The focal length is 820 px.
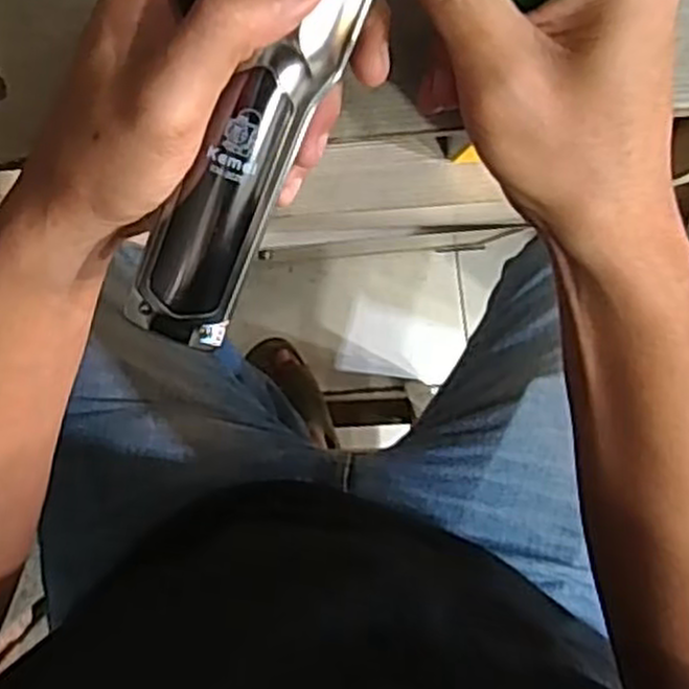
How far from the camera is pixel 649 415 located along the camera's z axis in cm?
32.5

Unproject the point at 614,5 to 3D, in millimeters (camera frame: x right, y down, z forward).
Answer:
(78, -99, 235)

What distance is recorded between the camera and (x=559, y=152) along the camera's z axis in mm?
255

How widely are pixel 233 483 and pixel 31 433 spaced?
0.907ft

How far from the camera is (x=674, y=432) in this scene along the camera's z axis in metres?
0.325

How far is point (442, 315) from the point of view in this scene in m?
1.232

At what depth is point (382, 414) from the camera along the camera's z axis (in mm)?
1089

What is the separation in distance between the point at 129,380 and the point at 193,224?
0.382 m

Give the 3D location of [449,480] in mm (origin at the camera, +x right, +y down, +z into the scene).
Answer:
(71, 92, 629)

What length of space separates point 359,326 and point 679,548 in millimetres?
888

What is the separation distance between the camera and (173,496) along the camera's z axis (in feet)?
1.935

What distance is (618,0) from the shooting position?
0.769ft

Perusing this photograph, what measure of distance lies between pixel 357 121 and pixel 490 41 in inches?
3.30

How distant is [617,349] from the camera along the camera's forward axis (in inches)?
12.35

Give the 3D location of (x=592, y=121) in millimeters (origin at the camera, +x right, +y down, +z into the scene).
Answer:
(74, -68, 249)

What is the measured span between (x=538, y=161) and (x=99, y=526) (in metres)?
0.448

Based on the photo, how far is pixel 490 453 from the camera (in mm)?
637
